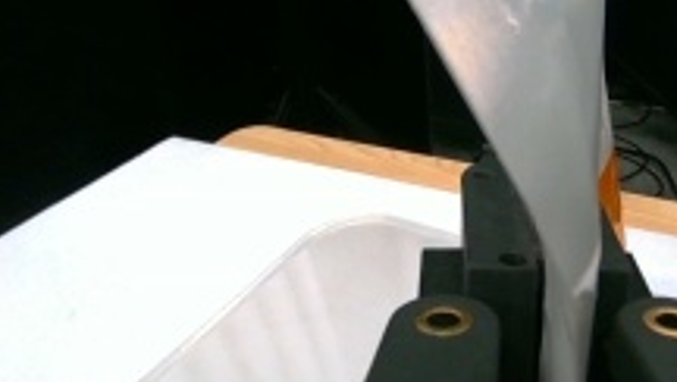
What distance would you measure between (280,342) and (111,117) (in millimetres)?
1025

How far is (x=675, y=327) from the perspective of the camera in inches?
2.70

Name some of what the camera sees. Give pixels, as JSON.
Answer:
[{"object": "thin packet", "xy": [534, 79]}]

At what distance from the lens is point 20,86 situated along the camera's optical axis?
1.050 meters

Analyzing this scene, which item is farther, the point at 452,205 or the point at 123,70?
the point at 123,70

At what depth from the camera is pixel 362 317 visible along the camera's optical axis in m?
0.247

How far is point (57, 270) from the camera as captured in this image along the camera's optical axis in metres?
0.432

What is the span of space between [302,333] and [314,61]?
129.6cm

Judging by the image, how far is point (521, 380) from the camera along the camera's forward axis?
0.080 metres

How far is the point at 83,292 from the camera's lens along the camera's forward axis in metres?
0.408

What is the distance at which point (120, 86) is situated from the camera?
1185mm

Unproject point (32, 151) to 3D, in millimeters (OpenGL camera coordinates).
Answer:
(-438, 57, -1085)

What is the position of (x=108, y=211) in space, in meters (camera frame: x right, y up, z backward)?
(-0.149, -0.013, -0.484)

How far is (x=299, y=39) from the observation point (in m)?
1.439

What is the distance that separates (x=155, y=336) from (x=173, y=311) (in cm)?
1.8

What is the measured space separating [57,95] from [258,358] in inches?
38.29

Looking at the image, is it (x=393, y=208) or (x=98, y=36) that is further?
(x=98, y=36)

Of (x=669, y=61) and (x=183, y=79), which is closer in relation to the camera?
(x=183, y=79)
